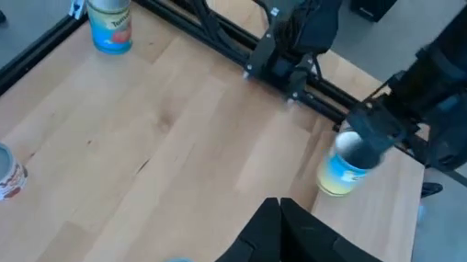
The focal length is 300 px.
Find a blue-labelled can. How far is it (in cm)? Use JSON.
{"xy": [352, 159], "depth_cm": 39.6}
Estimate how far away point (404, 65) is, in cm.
230.4
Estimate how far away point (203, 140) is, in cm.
52.5
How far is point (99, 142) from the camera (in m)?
0.46
